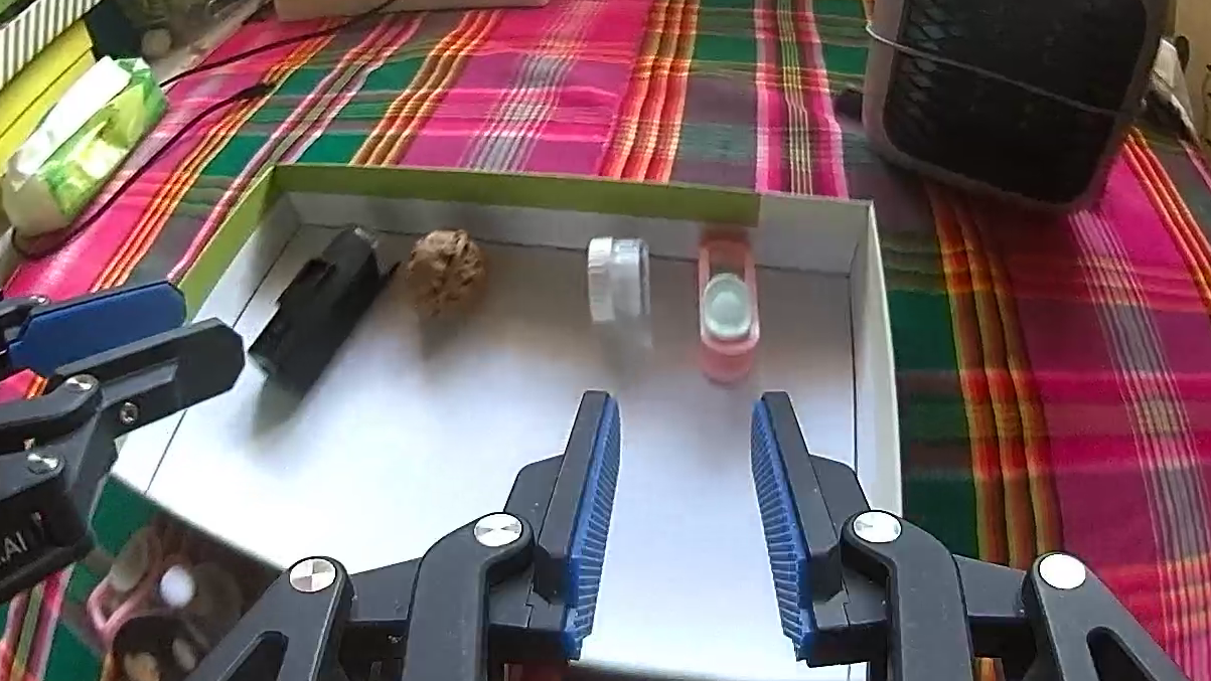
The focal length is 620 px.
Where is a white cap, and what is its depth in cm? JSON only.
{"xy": [616, 278], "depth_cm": 19.1}
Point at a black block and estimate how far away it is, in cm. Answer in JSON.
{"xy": [322, 311], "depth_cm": 18.7}
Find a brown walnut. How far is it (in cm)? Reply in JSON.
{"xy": [448, 273], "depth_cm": 19.6}
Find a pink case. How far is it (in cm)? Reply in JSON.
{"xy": [730, 313], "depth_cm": 18.4}
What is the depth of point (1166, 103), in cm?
30.6
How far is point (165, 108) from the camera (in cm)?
33.1
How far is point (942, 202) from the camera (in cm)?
25.0
